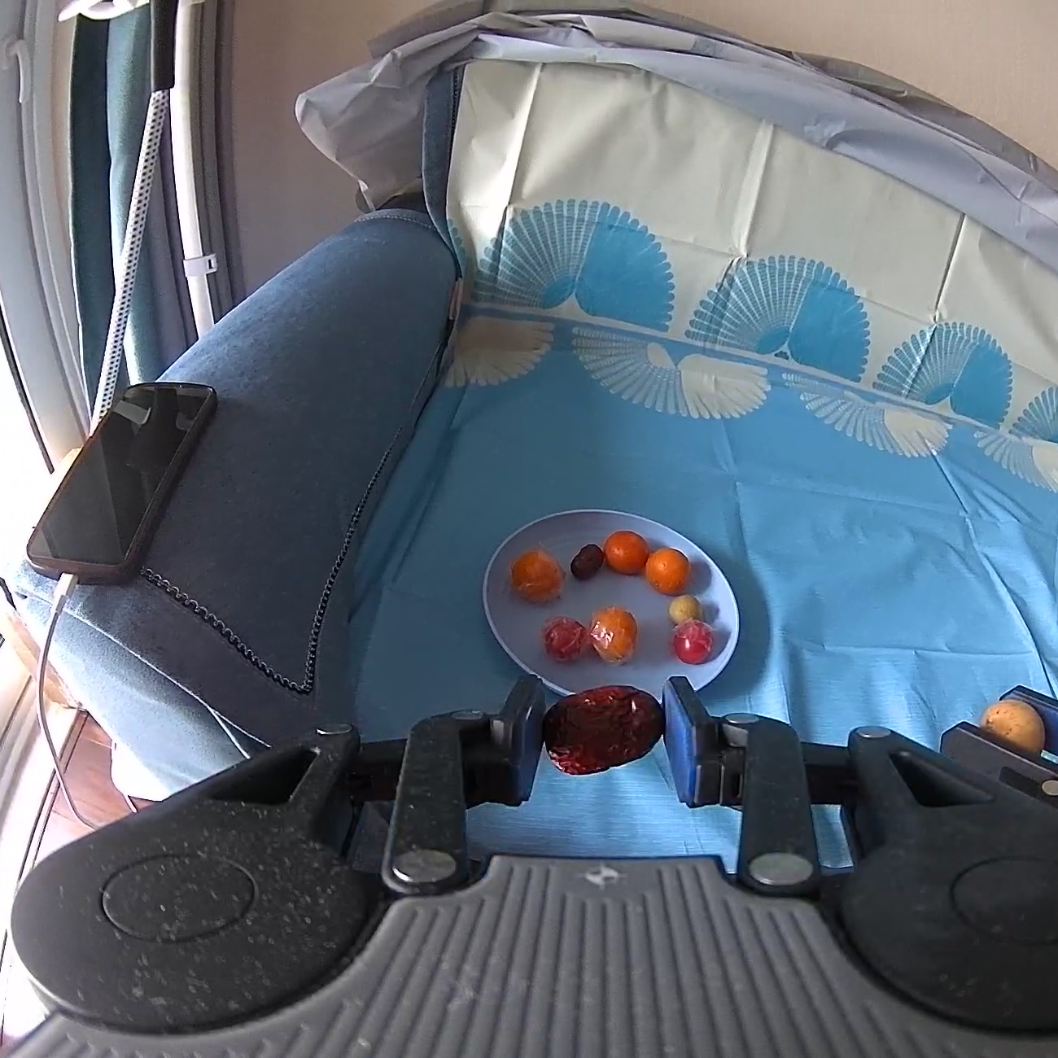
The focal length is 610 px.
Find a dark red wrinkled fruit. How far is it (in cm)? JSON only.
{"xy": [598, 731], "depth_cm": 13.5}
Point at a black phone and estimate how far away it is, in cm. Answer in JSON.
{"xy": [124, 481], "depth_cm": 25.4}
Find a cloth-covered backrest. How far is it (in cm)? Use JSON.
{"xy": [788, 245], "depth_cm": 70.3}
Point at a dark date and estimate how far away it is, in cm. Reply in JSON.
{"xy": [586, 560], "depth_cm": 48.4}
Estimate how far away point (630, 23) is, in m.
0.549
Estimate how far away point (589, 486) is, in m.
0.578
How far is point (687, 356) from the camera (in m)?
0.779
